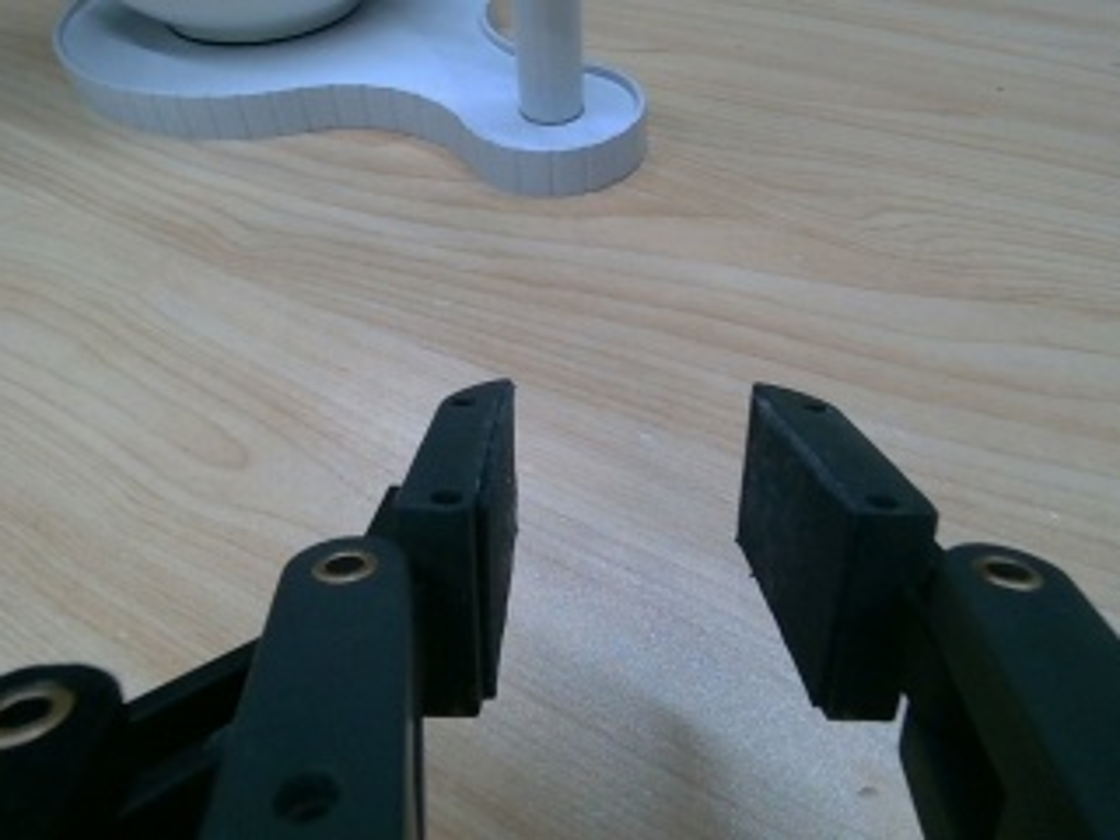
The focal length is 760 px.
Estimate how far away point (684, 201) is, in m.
0.224
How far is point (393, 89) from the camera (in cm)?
24.6
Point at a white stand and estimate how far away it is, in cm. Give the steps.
Location: (407, 71)
Edge pixels: (85, 98), (642, 98)
Span in the image = 642 - 85 = 557 px
Physical span ≈ 19.4 cm
Depth = focal length · physical span / span in the image = 760 · 19.4 / 557 = 26.5 cm
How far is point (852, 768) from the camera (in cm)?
12.0
